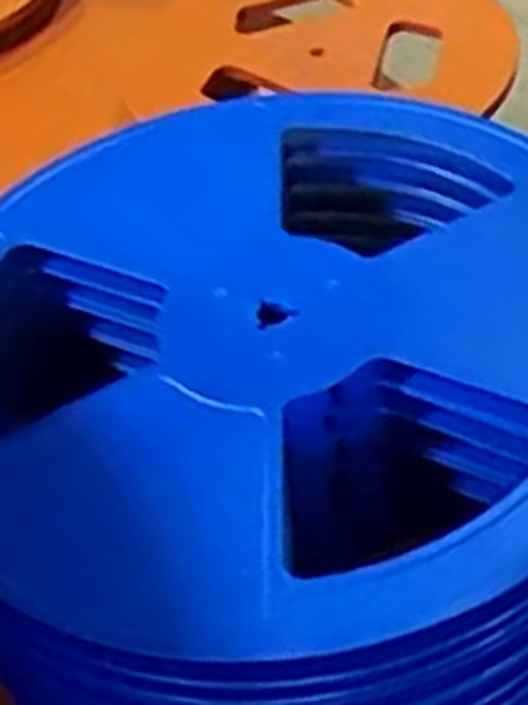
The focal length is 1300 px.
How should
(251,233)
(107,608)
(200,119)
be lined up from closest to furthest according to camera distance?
(107,608)
(251,233)
(200,119)

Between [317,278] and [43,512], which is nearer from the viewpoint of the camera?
[43,512]

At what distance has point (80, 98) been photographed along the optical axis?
3.441 ft

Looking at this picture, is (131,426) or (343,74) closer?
(131,426)

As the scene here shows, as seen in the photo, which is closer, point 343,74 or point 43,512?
point 43,512

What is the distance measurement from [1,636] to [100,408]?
9.9 centimetres

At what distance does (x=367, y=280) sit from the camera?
560 millimetres

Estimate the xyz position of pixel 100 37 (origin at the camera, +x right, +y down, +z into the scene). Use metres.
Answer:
(-0.133, -0.257, 1.057)

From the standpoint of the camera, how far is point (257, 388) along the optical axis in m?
0.52

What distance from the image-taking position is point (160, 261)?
1.929 feet

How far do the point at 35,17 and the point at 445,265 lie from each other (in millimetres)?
601

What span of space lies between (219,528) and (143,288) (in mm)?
139

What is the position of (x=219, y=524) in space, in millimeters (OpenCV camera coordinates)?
(-17, 64, 486)

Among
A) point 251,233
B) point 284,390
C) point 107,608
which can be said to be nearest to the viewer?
point 107,608

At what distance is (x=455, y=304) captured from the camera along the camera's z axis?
1.784ft

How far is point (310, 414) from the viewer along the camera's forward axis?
521 millimetres

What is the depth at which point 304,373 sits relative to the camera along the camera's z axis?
52.7 centimetres

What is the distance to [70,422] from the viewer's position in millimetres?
524

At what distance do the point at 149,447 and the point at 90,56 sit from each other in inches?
24.14

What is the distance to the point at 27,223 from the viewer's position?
0.61m

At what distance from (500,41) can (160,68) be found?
303 mm

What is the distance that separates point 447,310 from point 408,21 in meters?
0.44

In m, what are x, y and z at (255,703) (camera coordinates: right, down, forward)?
(-0.003, 0.125, 0.465)
